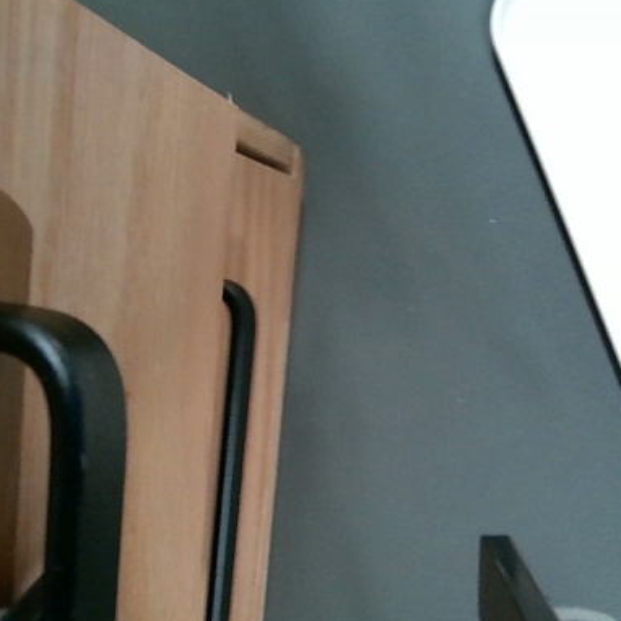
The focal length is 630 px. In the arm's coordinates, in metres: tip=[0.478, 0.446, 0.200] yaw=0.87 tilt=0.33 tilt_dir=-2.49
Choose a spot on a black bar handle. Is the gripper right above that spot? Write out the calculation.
Black bar handle: at (69, 356)
Where the gripper would land: (436, 400)
Error right in the picture ≈ -0.017 m
Error up in the picture ≈ 0.053 m
Picture right, in the arm's axes = (cos(yaw), sin(yaw)) = (cos(0.87), sin(0.87)) = (0.645, 0.764)
Picture up, in the arm's axes = (-sin(yaw), cos(yaw)) = (-0.764, 0.645)
Move = error right · picture right + error up · picture up = -0.017 · (0.645, 0.764) + 0.053 · (-0.764, 0.645) = (-0.051, 0.021) m
New position = tip + move = (0.478, 0.446) + (-0.051, 0.021) = (0.427, 0.467) m
Distance to move = √((-0.051)² + 0.021²) = 0.055 m
Lined up (within 0.02 m)? 0.055 ≥ 0.02, so no
